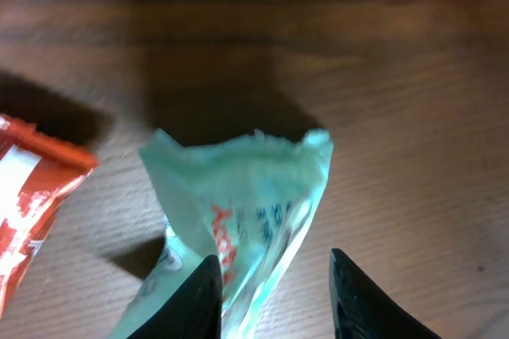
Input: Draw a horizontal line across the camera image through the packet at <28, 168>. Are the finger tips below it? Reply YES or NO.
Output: YES
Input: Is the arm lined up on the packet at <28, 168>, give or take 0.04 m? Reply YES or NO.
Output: NO
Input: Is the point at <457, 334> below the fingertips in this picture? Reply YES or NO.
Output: YES
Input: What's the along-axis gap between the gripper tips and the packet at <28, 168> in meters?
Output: 0.022
